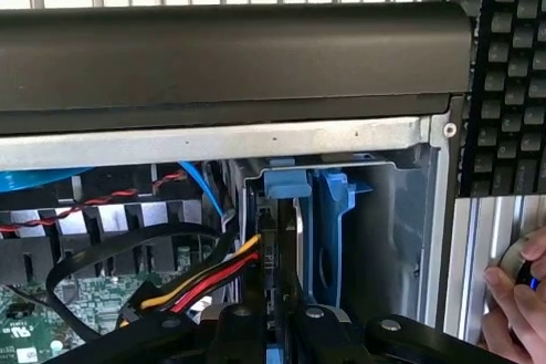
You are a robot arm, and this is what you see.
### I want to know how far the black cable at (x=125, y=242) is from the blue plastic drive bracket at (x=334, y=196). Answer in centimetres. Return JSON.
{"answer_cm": 10.5}

